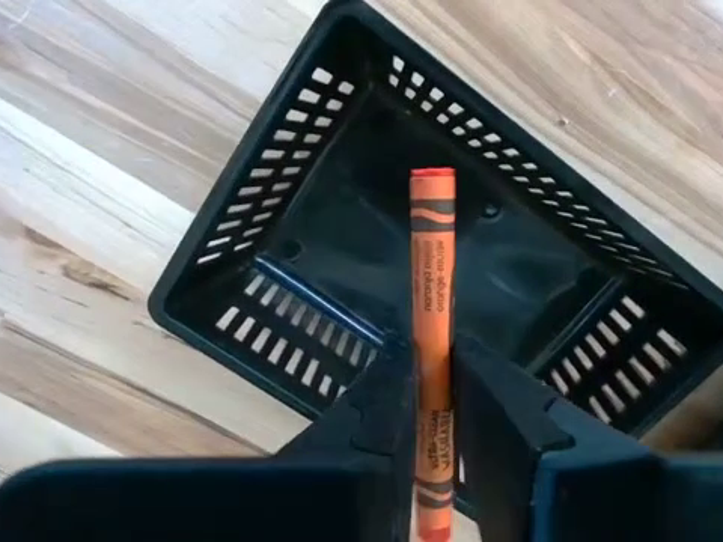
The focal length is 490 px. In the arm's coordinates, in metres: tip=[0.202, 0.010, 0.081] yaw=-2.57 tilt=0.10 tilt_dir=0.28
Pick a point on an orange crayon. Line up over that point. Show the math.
Orange crayon: at (433, 271)
Going straight down, the gripper lands at: (443, 241)
Error right in the image ~ -0.003 m
Error up in the image ~ 0.023 m, after correcting for the viewing angle (in raw pixels, the point is below the landing spot)
Image right, in the arm's axes = (cos(yaw), sin(yaw)) = (cos(-2.57), sin(-2.57)) = (-0.841, -0.541)
Image up, in the arm's axes = (-sin(yaw), cos(yaw)) = (0.541, -0.841)
Move = error right * image right + error up * image up = -0.003 * (-0.841, -0.541) + 0.023 * (0.541, -0.841) = (0.015, -0.018) m
New position = tip + move = (0.202, 0.010) + (0.015, -0.018) = (0.217, -0.008) m
Length of the move = sqrt(0.015**2 + (-0.018)**2) = 0.023 m
Lined up already (within 0.02 m)? 0.023 >= 0.02, so no
